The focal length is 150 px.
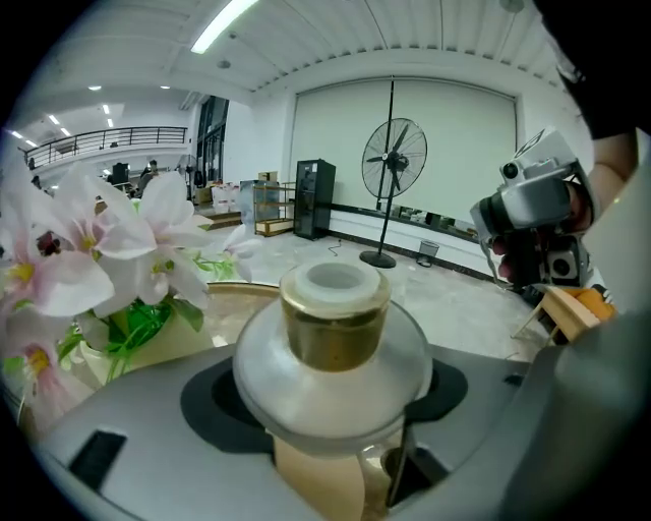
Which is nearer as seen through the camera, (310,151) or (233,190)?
(310,151)

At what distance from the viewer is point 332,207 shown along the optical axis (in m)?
2.42

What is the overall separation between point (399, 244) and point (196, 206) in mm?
4819

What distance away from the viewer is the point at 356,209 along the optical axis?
7.373 ft

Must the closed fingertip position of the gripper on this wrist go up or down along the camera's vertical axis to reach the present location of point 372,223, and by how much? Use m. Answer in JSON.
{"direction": "up", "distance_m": 0.599}

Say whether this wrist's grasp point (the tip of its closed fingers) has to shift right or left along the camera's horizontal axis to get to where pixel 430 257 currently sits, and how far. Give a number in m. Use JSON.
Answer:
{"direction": "right", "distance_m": 1.280}

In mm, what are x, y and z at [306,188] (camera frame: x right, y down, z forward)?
(-273, -978, 1920)

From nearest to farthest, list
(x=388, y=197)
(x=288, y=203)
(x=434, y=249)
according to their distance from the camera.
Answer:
(x=388, y=197), (x=434, y=249), (x=288, y=203)

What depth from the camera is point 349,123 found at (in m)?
1.88

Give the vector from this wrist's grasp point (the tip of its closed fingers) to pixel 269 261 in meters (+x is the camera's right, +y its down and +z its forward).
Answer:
(-0.561, -0.065, 1.298)

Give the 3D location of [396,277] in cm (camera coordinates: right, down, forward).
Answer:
(64.5, 14.2, 136.5)

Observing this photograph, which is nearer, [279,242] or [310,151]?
[279,242]

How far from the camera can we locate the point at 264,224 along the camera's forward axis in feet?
6.64

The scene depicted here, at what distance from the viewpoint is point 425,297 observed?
109.3cm

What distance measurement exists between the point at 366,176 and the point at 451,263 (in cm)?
151.1

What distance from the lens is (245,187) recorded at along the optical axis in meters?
2.34

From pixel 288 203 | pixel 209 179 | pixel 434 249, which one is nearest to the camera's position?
pixel 434 249

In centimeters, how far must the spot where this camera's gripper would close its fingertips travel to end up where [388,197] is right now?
156.3

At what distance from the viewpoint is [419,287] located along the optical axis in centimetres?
123.4

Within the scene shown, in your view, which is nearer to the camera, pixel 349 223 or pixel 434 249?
pixel 434 249

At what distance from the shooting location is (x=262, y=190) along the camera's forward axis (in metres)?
2.05

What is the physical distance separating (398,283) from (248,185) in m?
2.66

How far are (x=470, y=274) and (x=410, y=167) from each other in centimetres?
155.4

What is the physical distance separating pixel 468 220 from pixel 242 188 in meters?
3.54

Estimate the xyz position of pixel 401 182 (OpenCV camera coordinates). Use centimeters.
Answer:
(66.8, -72.0, 122.1)

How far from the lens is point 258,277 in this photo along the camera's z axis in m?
1.14

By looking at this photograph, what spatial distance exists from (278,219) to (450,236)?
100.79 inches
